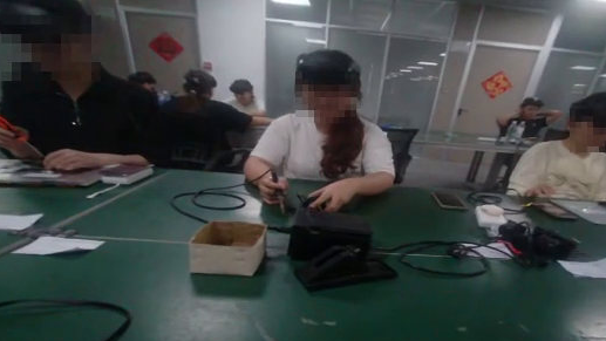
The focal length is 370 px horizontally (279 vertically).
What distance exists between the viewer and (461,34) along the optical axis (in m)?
4.576

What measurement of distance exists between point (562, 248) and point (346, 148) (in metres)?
0.683

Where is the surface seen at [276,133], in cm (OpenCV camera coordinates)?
(-7.4, -13.5, 120.3)

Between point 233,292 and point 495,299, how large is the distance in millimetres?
387

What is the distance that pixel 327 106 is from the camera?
3.742ft

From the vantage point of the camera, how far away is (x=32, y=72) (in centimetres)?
130.1

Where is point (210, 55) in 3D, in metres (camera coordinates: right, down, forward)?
(-0.830, -1.380, 4.164)

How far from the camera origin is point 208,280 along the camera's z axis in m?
0.542

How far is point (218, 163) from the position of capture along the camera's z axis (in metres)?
2.416

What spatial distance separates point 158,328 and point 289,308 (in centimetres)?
15.6

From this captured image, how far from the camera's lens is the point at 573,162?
127.4 cm

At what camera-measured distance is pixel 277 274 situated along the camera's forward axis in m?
0.566

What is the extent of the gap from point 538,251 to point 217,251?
1.923 ft

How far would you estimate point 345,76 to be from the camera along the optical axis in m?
1.117

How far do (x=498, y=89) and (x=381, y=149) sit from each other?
4.304 metres

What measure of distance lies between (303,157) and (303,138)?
0.239 ft

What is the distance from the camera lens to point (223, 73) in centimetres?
419.9

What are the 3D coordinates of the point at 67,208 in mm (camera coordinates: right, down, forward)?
(-463, 108, 813)
